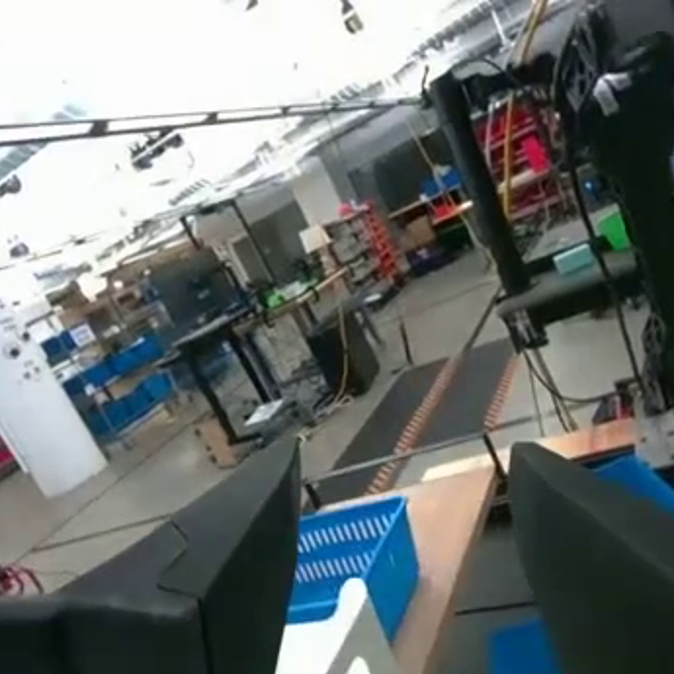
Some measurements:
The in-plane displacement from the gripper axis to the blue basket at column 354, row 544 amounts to 1 cm to the left and 26 cm down.
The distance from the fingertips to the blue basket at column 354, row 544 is 41 cm.
